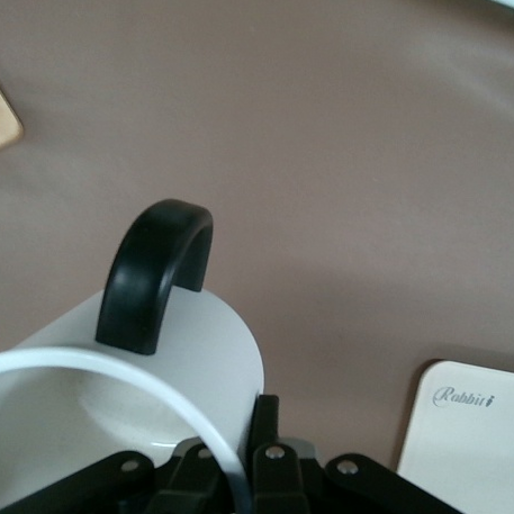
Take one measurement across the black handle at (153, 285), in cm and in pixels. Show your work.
Real span ≈ 4.5 cm
Endpoints: (135, 352), (178, 201)
Span in pixels = √((178 - 135)² + (352 - 201)²) = 157 px
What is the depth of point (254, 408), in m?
0.15
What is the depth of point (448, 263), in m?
0.54
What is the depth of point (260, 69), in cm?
47.6
